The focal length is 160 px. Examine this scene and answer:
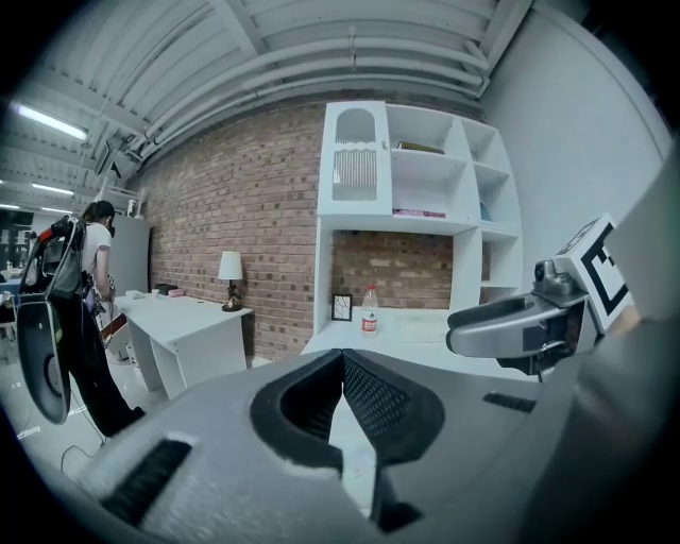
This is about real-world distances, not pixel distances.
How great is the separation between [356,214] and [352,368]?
59.1 cm

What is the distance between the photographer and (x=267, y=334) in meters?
1.031

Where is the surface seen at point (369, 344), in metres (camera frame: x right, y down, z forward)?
(0.116, 0.290, 0.590)

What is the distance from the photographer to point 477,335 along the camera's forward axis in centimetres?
10.0

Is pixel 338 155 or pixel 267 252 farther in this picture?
pixel 267 252

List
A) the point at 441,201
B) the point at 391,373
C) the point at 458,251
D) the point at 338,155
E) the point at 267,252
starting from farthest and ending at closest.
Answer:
the point at 267,252
the point at 441,201
the point at 458,251
the point at 338,155
the point at 391,373

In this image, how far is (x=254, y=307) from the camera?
3.392 feet

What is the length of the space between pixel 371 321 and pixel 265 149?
1.393m

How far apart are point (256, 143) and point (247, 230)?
735 mm

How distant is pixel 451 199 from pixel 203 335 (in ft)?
4.921

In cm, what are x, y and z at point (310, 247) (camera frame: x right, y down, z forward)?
(-17.7, -14.8, 97.0)

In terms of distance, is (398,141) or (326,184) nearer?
(326,184)

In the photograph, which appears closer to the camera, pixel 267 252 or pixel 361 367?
pixel 361 367

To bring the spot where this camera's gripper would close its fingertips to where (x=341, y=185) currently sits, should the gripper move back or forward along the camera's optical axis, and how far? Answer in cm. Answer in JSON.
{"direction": "forward", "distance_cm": 50.5}

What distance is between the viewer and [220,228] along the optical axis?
3.460 ft

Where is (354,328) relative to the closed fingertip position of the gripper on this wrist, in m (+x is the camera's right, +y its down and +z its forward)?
(0.064, 0.229, 0.641)

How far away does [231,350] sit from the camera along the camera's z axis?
81.3 centimetres

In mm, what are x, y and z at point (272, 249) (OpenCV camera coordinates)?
(-440, -144, 1002)

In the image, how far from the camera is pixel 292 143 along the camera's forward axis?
968 millimetres

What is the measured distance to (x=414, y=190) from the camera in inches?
32.22

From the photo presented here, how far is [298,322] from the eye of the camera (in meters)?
0.997

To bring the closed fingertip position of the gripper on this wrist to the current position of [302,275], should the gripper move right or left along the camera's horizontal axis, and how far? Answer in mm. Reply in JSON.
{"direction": "left", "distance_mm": 241}

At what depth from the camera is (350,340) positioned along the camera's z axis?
62.6 centimetres

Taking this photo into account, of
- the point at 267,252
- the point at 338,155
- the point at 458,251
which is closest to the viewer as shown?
the point at 338,155

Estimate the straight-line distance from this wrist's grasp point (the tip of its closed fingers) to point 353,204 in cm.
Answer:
59.2

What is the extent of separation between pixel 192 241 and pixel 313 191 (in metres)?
1.153

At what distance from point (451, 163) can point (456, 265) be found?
20.65 inches
